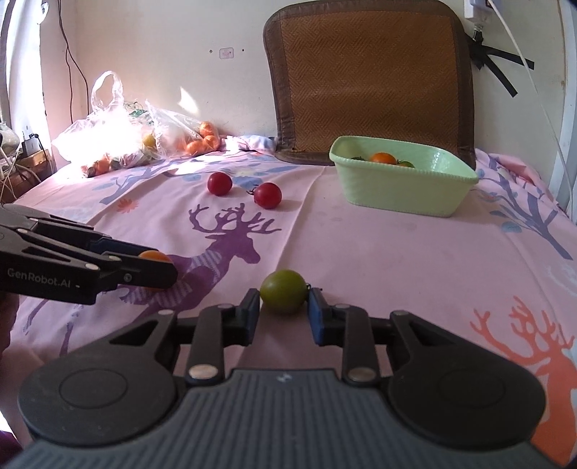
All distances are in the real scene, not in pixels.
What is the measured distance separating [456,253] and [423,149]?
21.7 cm

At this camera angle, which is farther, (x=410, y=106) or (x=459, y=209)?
(x=410, y=106)

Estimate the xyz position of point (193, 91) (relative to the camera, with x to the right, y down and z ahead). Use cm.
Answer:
(-19.9, -31.5, 51.9)

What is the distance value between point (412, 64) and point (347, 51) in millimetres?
117

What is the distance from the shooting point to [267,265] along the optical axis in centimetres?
19.6

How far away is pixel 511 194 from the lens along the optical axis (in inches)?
12.17

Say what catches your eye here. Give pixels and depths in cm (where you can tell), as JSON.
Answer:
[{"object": "green tomato", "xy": [283, 290], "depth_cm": 13.4}, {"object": "orange tomato", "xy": [155, 256]}]

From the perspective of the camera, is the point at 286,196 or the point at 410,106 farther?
the point at 410,106

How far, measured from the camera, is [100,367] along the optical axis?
4.9 centimetres

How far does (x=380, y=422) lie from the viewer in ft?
0.132

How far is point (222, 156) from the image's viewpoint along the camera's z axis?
1.588 feet

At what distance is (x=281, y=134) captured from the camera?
50.7cm

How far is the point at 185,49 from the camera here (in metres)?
0.468

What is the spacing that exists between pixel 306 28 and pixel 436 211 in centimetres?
38.6

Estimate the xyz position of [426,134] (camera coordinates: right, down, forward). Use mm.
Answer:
(256, -175, 410)

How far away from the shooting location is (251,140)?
509 millimetres

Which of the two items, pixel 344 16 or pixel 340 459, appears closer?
pixel 340 459

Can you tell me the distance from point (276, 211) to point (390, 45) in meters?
0.365
